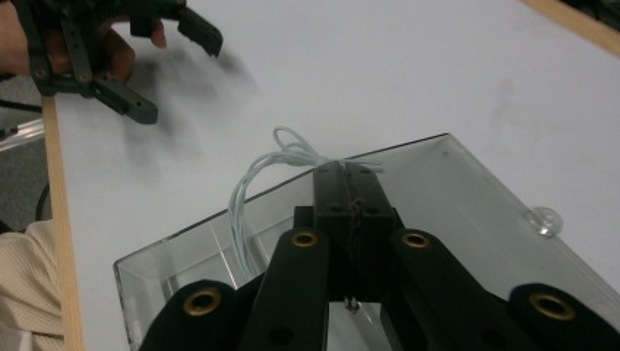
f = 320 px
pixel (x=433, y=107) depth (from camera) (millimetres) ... 278
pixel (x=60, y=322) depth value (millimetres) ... 225
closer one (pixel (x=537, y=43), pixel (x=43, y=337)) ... pixel (x=43, y=337)
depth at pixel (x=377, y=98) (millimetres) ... 285
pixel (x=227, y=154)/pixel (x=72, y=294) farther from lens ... pixel (x=227, y=154)
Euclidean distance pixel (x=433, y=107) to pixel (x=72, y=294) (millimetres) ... 302
